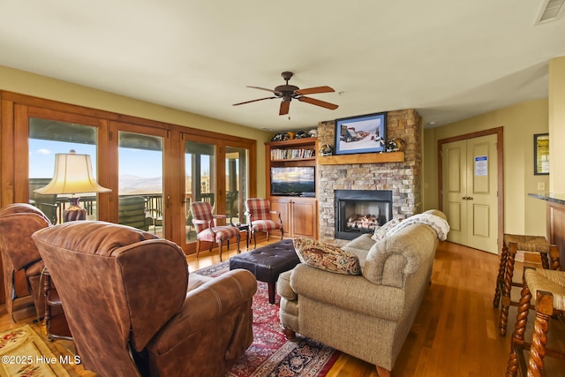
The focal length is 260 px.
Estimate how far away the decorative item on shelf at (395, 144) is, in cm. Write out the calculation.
Edge pixels: (386, 144), (405, 144)
Physical size ~ 30.0 cm
Size in the image = 405 - 386 = 19 px
Depth = focal length * physical size / size in the image = 260 * 30.0 / 19 = 410.5 cm
